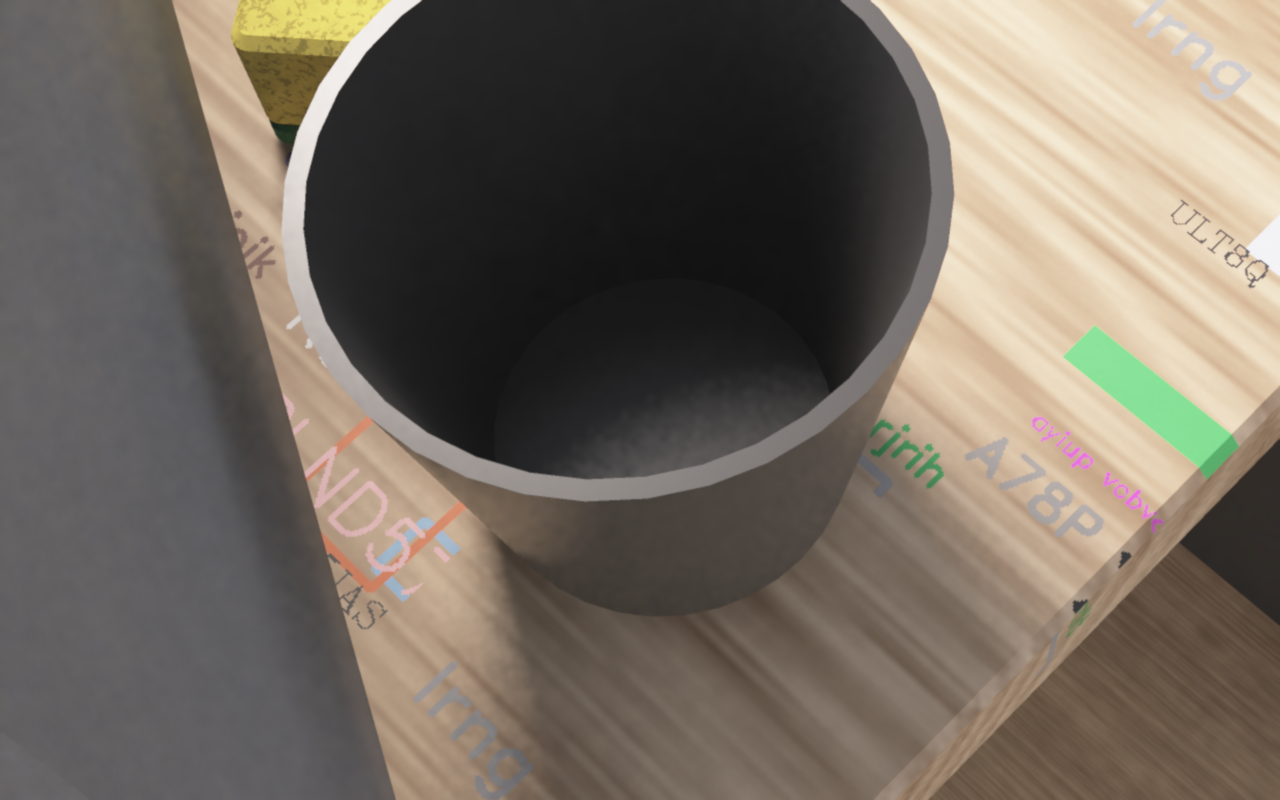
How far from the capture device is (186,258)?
1.034 feet

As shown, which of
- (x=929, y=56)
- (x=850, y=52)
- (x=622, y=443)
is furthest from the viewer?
(x=929, y=56)

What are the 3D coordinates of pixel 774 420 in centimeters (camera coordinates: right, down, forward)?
(2.3, 0.3, 36.5)

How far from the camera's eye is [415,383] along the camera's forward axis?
329mm

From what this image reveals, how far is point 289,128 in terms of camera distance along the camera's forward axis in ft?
1.30

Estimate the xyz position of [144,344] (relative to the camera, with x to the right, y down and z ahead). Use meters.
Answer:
(-0.058, -0.007, 0.254)

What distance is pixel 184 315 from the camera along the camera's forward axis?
0.29 metres

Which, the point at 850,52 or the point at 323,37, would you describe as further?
the point at 323,37

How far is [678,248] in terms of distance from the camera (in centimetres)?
37.1

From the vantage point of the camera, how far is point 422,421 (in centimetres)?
32.1

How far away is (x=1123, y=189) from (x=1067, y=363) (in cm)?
3.6

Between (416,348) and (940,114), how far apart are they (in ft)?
0.30

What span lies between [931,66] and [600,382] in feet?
0.29

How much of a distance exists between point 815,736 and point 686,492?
3.40 inches

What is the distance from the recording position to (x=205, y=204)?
361 mm

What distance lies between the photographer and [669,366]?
371 millimetres

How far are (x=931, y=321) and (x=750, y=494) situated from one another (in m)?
0.10

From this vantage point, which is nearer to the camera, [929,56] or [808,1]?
[808,1]

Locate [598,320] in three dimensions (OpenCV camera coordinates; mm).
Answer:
(-7, -14, 376)

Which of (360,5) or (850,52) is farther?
(360,5)

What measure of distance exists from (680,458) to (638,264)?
0.118 ft

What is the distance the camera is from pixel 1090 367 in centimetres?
36.8

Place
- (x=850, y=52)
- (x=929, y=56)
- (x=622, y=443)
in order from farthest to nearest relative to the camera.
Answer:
(x=929, y=56) → (x=622, y=443) → (x=850, y=52)
